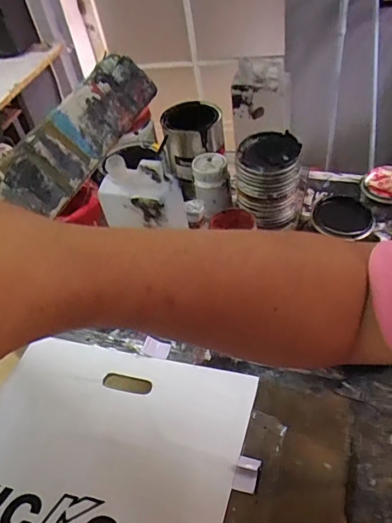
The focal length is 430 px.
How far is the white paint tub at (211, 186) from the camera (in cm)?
76.4
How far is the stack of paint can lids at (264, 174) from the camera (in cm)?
73.0
